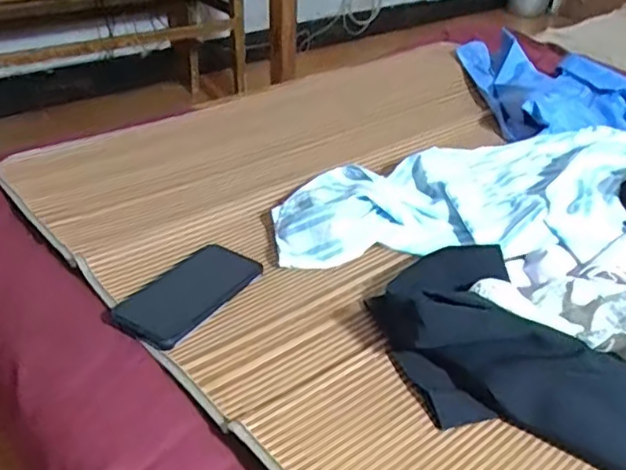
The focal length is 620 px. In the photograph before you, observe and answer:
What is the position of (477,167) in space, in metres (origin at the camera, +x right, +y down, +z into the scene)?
(0.237, -0.098, 0.894)

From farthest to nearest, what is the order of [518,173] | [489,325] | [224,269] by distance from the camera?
[518,173] > [224,269] > [489,325]

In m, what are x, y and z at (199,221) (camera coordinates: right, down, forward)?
(-0.142, -0.017, 0.779)

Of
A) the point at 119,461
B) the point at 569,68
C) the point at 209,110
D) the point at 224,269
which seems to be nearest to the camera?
the point at 119,461

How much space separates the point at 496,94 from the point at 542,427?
798 millimetres

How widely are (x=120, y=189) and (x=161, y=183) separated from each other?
0.182ft

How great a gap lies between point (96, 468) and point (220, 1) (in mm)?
1843

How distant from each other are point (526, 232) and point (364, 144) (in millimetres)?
323

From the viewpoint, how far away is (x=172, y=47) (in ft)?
6.949

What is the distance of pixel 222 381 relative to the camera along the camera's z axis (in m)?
0.559

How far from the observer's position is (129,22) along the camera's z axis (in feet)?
7.236

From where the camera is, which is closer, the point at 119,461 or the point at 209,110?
the point at 119,461

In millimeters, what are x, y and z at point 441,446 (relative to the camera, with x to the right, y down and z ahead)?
(107, 176, 518)

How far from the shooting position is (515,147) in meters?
0.939

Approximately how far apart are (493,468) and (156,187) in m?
0.562

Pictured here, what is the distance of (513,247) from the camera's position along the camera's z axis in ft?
2.384

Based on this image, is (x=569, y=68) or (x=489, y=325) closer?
(x=489, y=325)

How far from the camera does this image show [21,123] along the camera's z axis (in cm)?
241.0

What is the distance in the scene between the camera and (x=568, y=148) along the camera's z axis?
92.6cm

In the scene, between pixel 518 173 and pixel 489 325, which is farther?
pixel 518 173

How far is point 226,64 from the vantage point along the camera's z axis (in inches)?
98.17

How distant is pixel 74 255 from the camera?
0.694 metres

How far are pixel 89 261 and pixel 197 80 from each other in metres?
1.871
